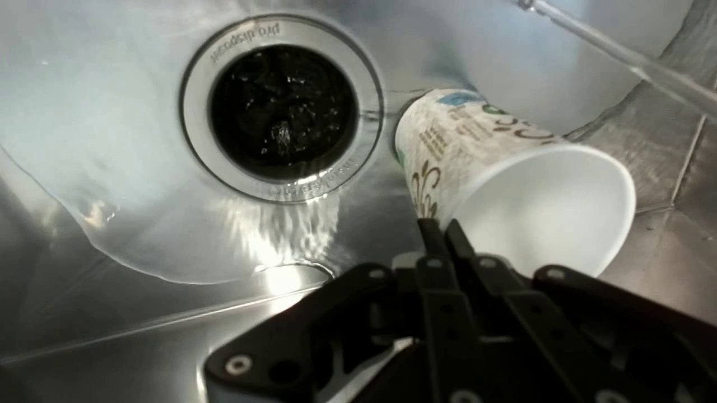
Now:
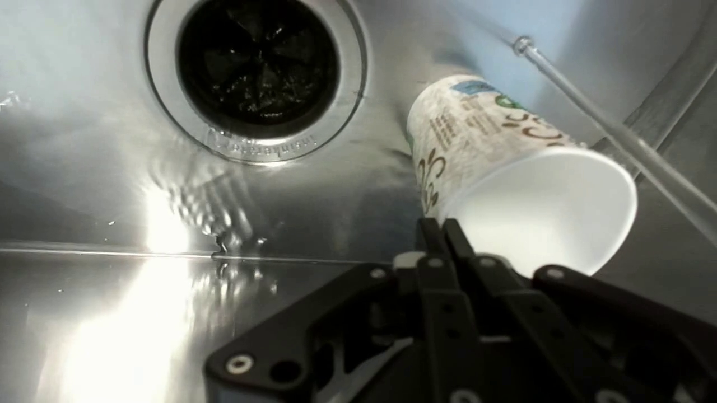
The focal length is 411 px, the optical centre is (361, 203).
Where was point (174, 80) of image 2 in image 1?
[216, 152]
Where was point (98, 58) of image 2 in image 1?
[154, 156]
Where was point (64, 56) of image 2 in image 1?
[129, 164]
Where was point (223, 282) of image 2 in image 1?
hidden
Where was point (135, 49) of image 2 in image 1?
[179, 138]
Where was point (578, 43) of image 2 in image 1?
out of view
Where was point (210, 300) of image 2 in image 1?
hidden
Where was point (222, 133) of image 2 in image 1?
[271, 182]
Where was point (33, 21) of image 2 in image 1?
[98, 145]
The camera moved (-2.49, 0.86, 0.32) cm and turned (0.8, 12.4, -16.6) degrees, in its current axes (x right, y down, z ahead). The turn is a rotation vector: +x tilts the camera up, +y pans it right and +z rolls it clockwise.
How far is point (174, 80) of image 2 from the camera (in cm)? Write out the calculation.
Match in image 1: (216, 152)
Lens distortion: small
Corrected for the turn = (216, 152) rotated by (-0.8, -12.4, 16.6) degrees = (131, 96)
Disparity in x = 131 - 174 = -43 px
Pixels from centre = 131 - 361 = -230 px
Depth = (focal length * move right - pixels from centre * move ahead) / disparity = (411 * (-2.49) - (-230) * 0.32) / (-43) = (-1023.39 - (-73.6)) / (-43) = -949.79 / (-43) = 22.1 cm
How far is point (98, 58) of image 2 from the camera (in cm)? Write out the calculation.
Match in image 1: (154, 156)
Lens distortion: small
Corrected for the turn = (154, 156) rotated by (-0.8, -12.4, 16.6) degrees = (55, 76)
Disparity in x = 55 - 98 = -43 px
Pixels from centre = 55 - 361 = -306 px
Depth = (focal length * move right - pixels from centre * move ahead) / disparity = (411 * (-2.49) - (-306) * 0.32) / (-43) = (-1023.39 - (-97.92)) / (-43) = -925.47 / (-43) = 21.5 cm
